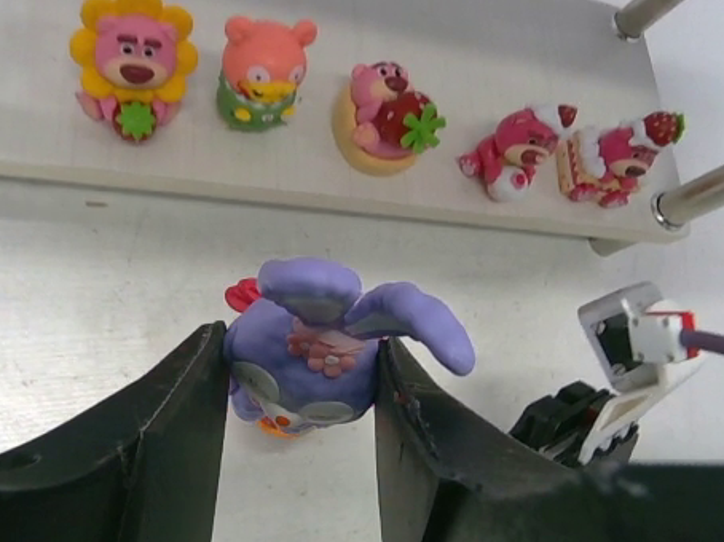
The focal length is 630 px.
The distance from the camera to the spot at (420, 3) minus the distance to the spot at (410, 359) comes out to 30.5 centimetres.
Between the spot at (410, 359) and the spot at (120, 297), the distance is 27.2 centimetres.
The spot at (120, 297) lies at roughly 35.0 centimetres from the camera.
